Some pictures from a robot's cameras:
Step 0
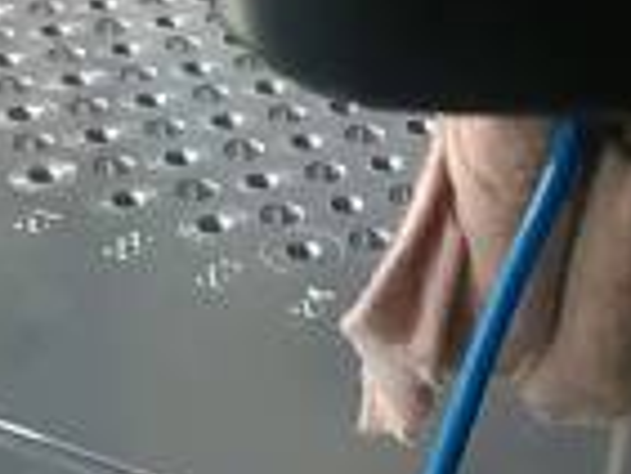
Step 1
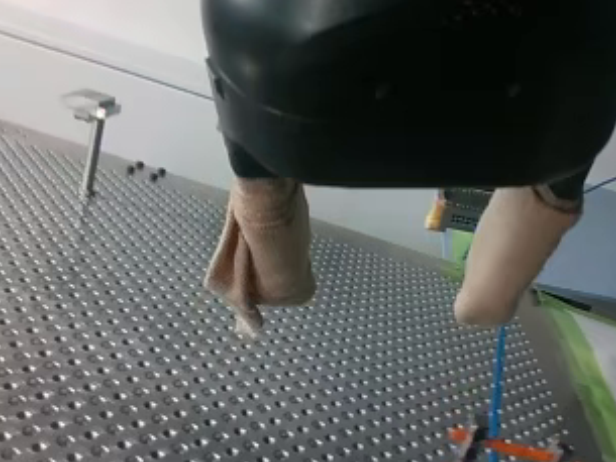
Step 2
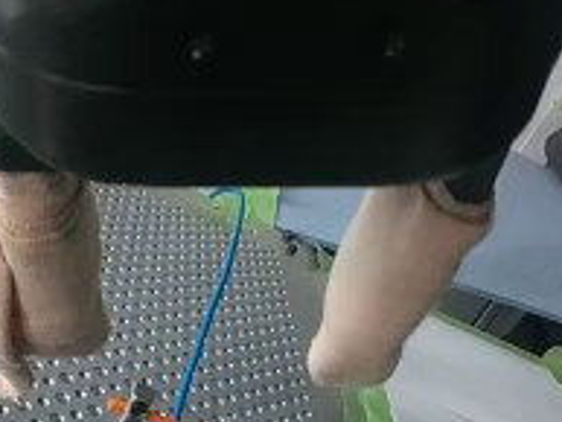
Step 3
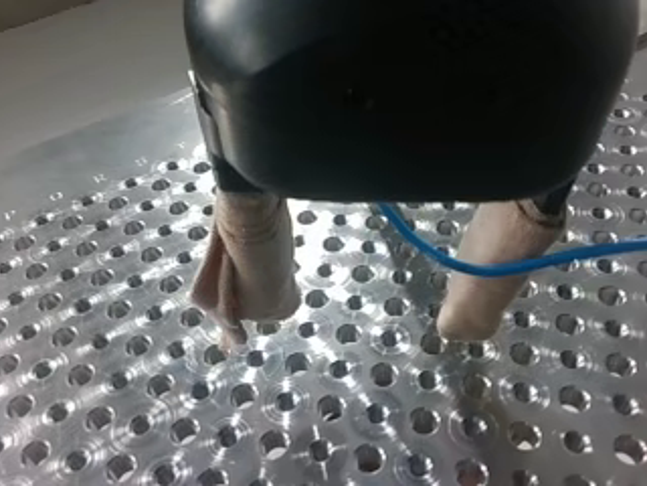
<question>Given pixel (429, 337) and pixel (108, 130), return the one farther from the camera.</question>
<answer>pixel (108, 130)</answer>
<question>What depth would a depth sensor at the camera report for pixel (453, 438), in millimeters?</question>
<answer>173 mm</answer>
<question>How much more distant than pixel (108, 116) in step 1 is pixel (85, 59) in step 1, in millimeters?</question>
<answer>624 mm</answer>
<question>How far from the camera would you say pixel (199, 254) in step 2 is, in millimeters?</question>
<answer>751 mm</answer>
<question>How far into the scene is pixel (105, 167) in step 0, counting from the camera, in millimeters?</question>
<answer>298 mm</answer>
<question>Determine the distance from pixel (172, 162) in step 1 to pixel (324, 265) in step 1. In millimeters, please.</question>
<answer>706 mm</answer>
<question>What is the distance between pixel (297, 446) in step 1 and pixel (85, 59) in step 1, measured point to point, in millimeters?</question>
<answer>1069 mm</answer>
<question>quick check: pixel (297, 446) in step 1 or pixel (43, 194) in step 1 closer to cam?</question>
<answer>pixel (297, 446) in step 1</answer>
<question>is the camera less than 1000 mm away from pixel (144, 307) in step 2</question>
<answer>yep</answer>
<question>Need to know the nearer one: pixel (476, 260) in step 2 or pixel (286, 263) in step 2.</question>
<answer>pixel (286, 263) in step 2</answer>
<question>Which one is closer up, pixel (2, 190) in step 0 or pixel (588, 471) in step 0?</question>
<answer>pixel (588, 471) in step 0</answer>
